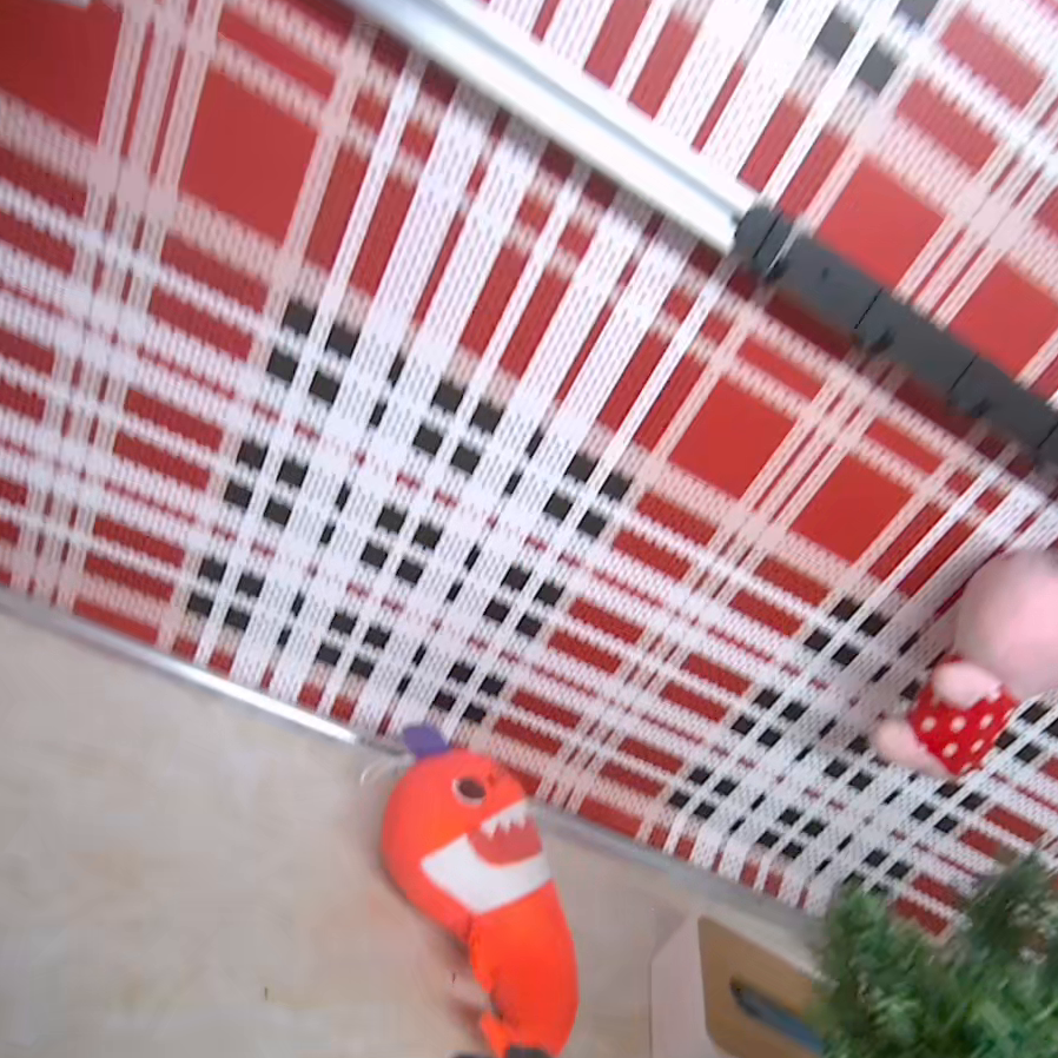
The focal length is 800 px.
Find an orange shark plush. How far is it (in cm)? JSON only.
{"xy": [462, 847], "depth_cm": 51.1}
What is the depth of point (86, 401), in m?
0.554
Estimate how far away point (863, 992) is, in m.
0.350
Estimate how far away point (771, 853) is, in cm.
82.3
